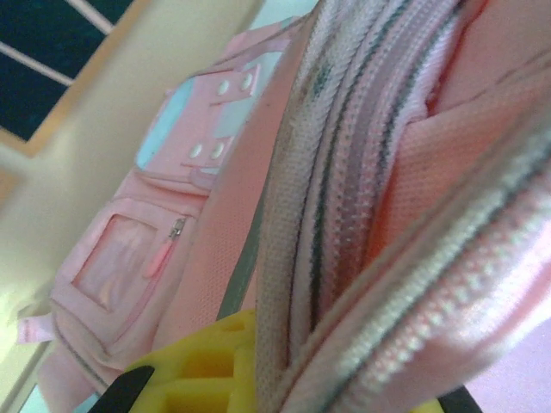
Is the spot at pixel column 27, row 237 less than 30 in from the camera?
Yes.
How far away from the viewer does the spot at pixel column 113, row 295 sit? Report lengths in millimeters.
About 254 mm.
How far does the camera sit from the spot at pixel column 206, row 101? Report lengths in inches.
About 11.9 in.
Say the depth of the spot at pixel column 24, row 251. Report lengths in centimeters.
About 33.0 cm.
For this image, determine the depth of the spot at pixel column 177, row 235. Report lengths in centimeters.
About 24.7 cm.
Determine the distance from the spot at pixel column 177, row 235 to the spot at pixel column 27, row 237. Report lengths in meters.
About 0.190 m.
